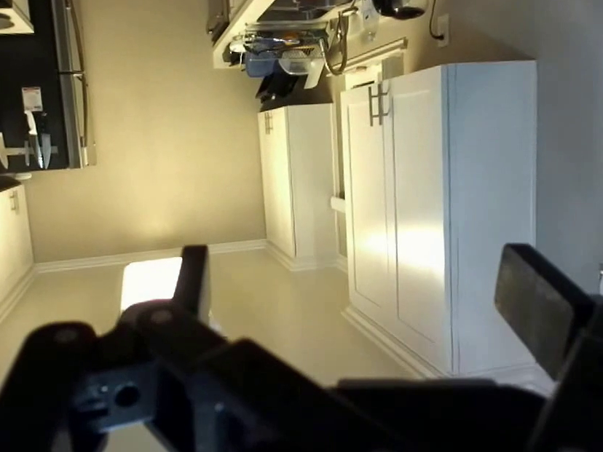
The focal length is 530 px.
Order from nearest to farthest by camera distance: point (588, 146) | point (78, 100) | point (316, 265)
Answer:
point (588, 146) → point (78, 100) → point (316, 265)

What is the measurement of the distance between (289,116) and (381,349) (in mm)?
1948

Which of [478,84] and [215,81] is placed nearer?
[478,84]

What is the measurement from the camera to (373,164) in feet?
7.697

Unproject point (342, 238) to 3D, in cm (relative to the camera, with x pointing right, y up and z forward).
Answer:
(29.2, -8.9, 390.3)

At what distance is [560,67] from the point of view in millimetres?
1822

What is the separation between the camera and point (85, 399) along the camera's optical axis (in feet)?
0.309

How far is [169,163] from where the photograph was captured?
4222 millimetres

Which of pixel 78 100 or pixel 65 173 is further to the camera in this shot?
pixel 65 173

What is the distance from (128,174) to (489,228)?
3059 mm

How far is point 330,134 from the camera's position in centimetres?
383.9

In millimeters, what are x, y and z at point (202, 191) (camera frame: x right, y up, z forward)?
(-821, 282, 4341)

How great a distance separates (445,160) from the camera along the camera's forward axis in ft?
5.922

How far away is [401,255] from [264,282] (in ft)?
5.152

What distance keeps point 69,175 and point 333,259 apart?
6.988ft

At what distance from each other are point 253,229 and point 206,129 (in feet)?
3.031

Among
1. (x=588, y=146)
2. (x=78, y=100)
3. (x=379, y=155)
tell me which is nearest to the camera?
(x=588, y=146)

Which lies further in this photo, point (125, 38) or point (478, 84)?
point (125, 38)

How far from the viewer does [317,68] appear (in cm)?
361.6

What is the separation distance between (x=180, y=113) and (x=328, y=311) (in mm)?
2167

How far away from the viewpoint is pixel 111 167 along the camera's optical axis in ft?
13.415

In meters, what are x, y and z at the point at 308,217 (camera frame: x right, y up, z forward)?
(0.045, 0.058, 3.881)

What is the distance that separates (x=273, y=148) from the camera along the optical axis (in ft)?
13.355
